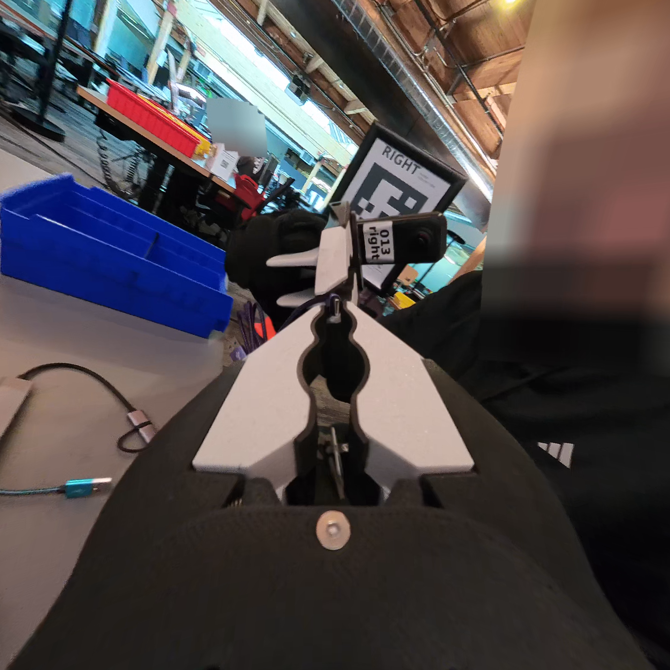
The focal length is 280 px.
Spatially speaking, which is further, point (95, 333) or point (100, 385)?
point (95, 333)

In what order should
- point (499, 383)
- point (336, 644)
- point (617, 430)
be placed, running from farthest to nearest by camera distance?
point (499, 383) > point (617, 430) > point (336, 644)

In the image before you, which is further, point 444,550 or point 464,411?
point 464,411

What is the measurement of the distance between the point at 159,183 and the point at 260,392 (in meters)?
2.057

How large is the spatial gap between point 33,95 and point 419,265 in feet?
17.650

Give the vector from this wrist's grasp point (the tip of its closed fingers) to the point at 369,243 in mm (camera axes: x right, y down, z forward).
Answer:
(35, -78, 135)

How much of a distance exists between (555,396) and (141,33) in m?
8.005

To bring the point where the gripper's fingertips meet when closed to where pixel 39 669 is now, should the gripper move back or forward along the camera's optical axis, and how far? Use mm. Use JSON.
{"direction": "back", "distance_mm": 113}

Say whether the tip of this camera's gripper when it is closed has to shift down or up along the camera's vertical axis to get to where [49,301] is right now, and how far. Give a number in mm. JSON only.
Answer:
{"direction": "up", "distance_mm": 30}

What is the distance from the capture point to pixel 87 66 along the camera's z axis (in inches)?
146.29

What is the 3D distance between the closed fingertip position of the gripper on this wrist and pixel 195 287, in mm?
364

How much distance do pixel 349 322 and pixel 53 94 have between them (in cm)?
662.5

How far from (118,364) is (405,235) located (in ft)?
1.255

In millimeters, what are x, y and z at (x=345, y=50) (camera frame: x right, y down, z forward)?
(126, -3480, 3441)

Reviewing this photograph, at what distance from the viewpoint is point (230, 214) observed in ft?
7.859

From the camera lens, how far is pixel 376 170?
64.8 centimetres

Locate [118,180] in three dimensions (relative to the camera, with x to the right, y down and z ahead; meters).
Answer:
(-2.182, -1.553, 2.833)

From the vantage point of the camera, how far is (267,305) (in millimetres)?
263

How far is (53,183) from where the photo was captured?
1.384 ft

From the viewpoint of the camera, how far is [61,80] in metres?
4.325

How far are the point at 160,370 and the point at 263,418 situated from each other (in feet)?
1.291

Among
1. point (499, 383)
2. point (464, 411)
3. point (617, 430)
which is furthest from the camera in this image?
point (499, 383)

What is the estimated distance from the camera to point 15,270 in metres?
0.366

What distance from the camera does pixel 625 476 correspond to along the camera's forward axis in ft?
0.781

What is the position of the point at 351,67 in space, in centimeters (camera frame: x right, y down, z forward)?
(21.4, -338.3, 355.5)

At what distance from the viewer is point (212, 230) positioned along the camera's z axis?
10.086 ft

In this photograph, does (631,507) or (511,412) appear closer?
(631,507)
